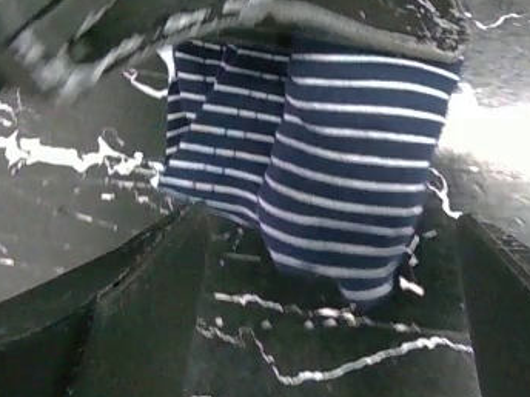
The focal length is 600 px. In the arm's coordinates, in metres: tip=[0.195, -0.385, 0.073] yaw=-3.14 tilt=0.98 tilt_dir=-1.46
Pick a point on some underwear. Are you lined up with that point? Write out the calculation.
Underwear: pixel (311, 136)
Where the gripper would land, going straight down: (343, 225)
Error right in the image ≈ -0.008 m
Error up in the image ≈ 0.024 m
Image right, in the arm's axes = (cos(yaw), sin(yaw)) = (cos(-3.14), sin(-3.14)) = (-1.000, -0.002)
Image up, in the arm's axes = (-sin(yaw), cos(yaw)) = (0.002, -1.000)
Move = error right × image right + error up × image up = -0.008 × (-1.000, -0.002) + 0.024 × (0.002, -1.000) = (0.008, -0.024) m
Target = tip + move = (0.195, -0.385) + (0.008, -0.024) = (0.203, -0.409) m
Length of the move = √(0.008² + (-0.024)²) = 0.025 m
Lined up (within 0.02 m)? 0.025 ≥ 0.02, so no
